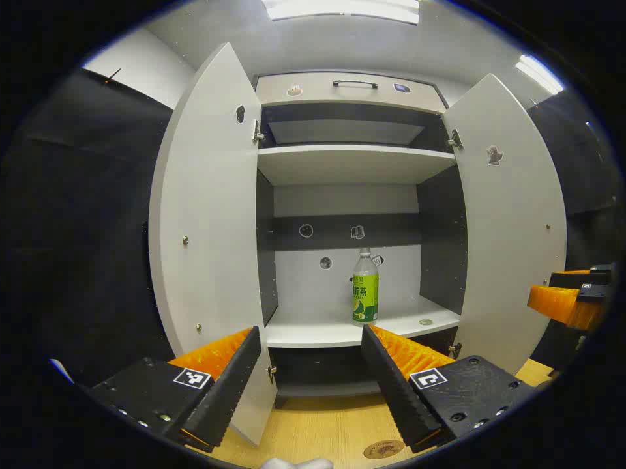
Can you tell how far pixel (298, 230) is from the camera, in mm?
It's roughly 655 mm from the lens.

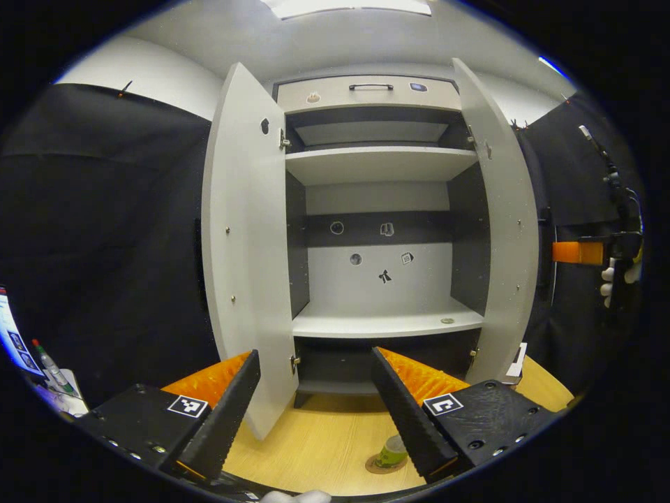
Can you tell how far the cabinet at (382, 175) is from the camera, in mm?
It's roughly 629 mm from the lens.

